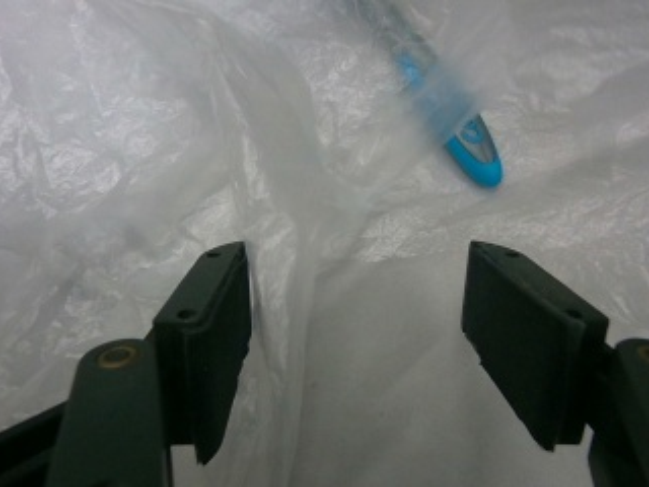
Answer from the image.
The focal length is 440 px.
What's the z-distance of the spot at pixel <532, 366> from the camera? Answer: Close to 7.8cm.
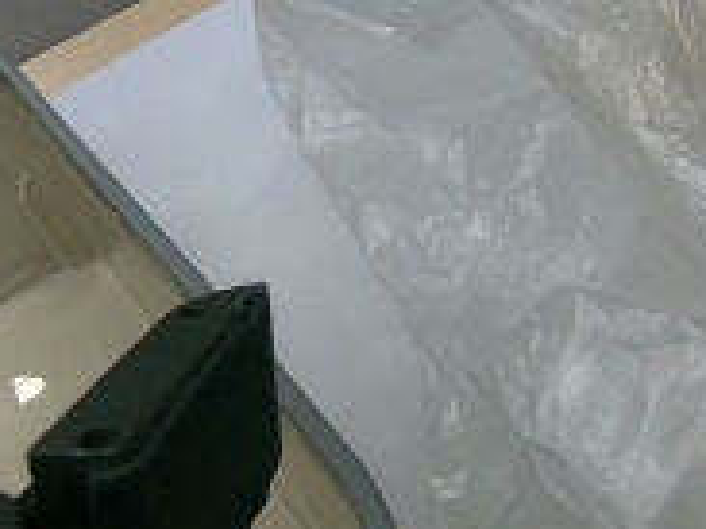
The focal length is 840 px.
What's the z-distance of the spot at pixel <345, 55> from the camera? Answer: Close to 30.9cm.
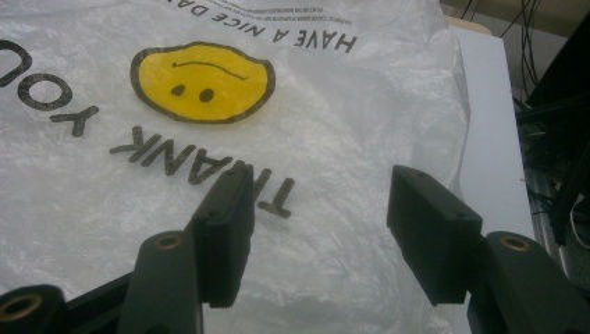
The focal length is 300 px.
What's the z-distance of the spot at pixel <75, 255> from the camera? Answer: Close to 15.0cm.
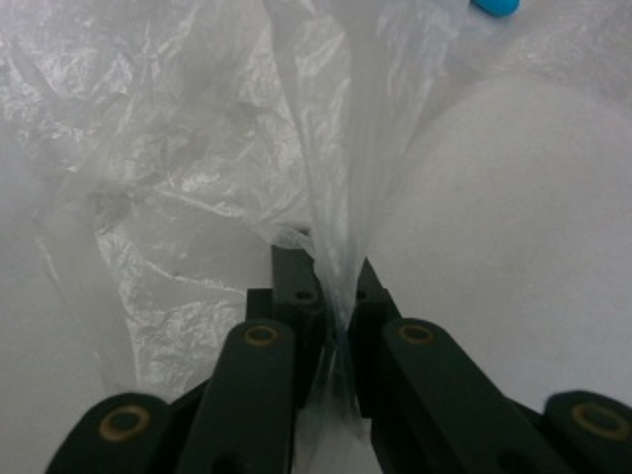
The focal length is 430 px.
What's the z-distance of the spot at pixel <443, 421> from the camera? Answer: Close to 5.5cm.
